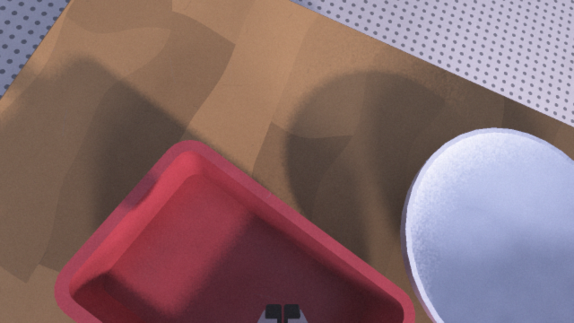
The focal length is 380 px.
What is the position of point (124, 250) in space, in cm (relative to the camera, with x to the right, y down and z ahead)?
(-9.1, 5.0, 21.1)

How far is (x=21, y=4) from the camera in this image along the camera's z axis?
99.4cm

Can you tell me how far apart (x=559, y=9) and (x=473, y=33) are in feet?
1.245

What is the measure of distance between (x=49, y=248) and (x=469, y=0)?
1.421 metres

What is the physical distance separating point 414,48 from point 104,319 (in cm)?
119.3

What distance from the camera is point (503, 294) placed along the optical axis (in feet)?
0.797

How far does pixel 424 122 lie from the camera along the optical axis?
0.895 ft

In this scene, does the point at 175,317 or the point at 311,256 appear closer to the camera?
the point at 175,317

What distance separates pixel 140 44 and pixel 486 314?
283 mm

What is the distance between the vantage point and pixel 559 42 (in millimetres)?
1282

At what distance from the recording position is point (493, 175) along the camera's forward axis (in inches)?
10.06

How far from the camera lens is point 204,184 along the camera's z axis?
231 millimetres

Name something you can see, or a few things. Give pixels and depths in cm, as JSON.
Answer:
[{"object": "bin", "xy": [217, 256], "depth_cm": 22.1}, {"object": "bowl", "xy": [492, 231], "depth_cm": 25.4}]

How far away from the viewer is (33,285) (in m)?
0.204

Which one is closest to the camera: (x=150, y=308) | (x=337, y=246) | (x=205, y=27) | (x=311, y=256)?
(x=337, y=246)

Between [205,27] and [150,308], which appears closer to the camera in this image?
[150,308]

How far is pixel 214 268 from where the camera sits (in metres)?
0.219

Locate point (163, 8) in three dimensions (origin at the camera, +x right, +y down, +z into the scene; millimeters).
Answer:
(-86, -107, 262)
